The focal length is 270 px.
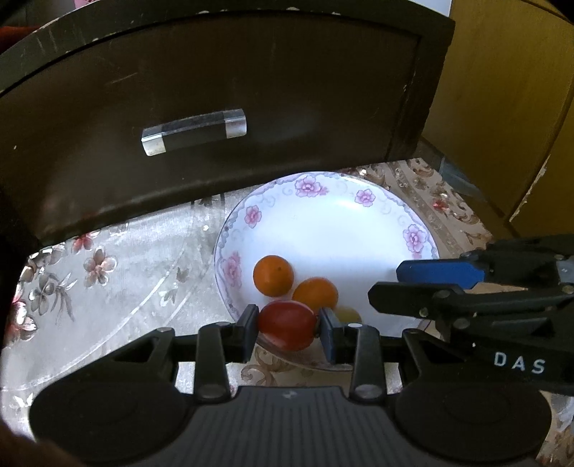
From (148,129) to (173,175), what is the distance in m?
0.058

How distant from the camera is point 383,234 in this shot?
23.9 centimetres

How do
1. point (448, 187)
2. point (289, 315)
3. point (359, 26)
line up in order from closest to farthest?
point (289, 315), point (359, 26), point (448, 187)

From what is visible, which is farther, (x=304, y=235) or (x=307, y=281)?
(x=304, y=235)

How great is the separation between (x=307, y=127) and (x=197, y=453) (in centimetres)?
26.5

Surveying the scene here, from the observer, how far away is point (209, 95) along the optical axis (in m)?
0.189

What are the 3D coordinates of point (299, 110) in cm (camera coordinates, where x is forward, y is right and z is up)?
(22.8, 1.0, 13.0)

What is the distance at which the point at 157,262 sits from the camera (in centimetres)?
22.4

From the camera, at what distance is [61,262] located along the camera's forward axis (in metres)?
0.209

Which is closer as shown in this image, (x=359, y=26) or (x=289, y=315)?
(x=289, y=315)

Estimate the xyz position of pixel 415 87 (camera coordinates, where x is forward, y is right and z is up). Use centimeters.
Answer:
(23.5, 14.2, 18.0)

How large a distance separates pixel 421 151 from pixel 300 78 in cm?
78.4

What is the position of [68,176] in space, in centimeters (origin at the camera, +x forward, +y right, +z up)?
(18.4, -21.1, 6.9)

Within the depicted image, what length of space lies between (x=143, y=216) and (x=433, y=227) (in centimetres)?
30.9

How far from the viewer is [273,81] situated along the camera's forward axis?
198 millimetres

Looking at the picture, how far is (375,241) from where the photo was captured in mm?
238

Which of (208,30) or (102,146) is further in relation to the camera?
(102,146)

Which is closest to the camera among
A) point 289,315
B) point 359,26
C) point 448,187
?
point 289,315

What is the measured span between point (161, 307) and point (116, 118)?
166mm

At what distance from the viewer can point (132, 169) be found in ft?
0.698

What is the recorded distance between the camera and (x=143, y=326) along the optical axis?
0.190 metres

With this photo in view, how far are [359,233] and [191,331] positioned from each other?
0.170 meters

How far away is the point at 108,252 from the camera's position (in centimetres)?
22.3
